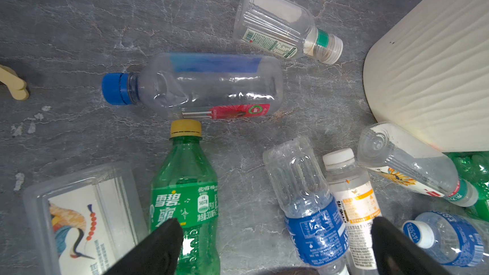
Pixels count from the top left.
(1) If the screen darkens row by row starting at the bottom, which of the green Sprite bottle at (183, 192) or the blue-labelled bottle at (187, 85) goes dark first?
Solution: the green Sprite bottle
(2) A horizontal line sweeps up the photo from the bottom edge. Which of the green Sprite bottle at (183, 192) or the blue-labelled bottle at (187, 85) does it touch first?
Solution: the green Sprite bottle
